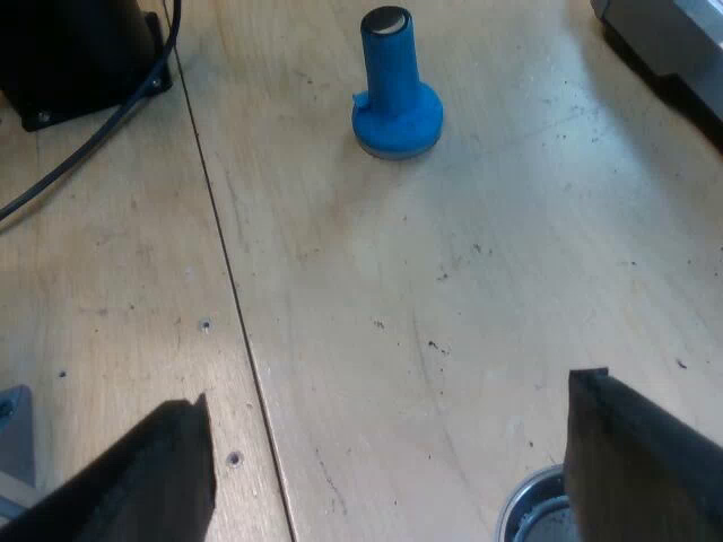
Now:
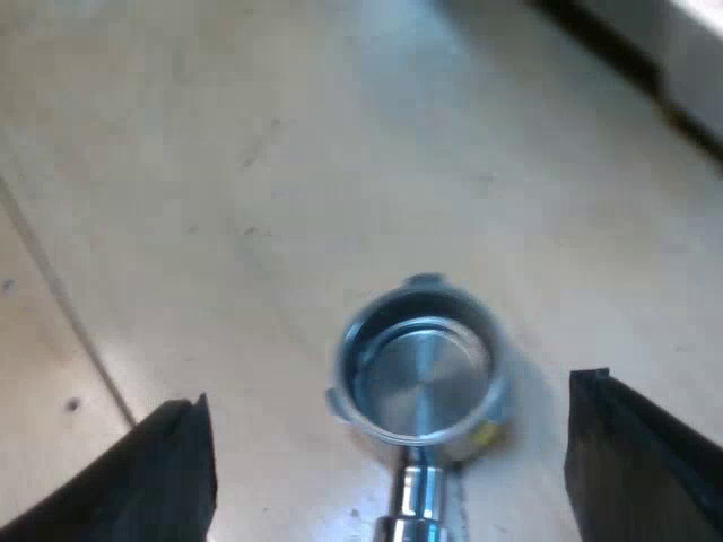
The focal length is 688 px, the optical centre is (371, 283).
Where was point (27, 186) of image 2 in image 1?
[247, 230]
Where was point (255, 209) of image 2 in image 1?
[447, 315]
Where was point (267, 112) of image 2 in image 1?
[482, 222]
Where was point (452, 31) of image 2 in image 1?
[692, 192]
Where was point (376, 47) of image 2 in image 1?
[608, 188]
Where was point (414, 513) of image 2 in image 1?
out of view
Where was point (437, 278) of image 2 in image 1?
hidden
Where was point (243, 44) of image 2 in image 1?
[476, 151]
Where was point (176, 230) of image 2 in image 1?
[367, 313]
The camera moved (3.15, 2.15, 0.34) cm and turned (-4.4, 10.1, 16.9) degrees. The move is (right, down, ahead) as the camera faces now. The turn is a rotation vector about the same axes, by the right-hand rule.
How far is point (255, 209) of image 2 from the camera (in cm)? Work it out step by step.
Same point in image 1: (447, 315)
Lens distortion: small
Corrected for the turn = (447, 315) rotated by (4.4, -10.1, -16.9) degrees = (325, 257)
Parallax in x = 325 − 255 = 70 px
Pixels from centre = 325 − 371 = -46 px
Depth = (focal length × move right − pixels from centre × move ahead) / parallax = (688 × 3.15 − (-46) × 0.34) / 70 = (2167.2 − (-15.64)) / 70 = 2182.84 / 70 = 31.2 cm
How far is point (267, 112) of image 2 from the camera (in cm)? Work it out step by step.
Same point in image 1: (482, 222)
Lens distortion: small
Corrected for the turn = (482, 222) rotated by (4.4, -10.1, -16.9) degrees = (332, 158)
Parallax in x = 332 − 267 = 65 px
Pixels from centre = 332 − 371 = -39 px
Depth = (focal length × move right − pixels from centre × move ahead) / parallax = (688 × 3.15 − (-39) × 0.34) / 65 = (2167.2 − (-13.26)) / 65 = 2180.46 / 65 = 33.5 cm
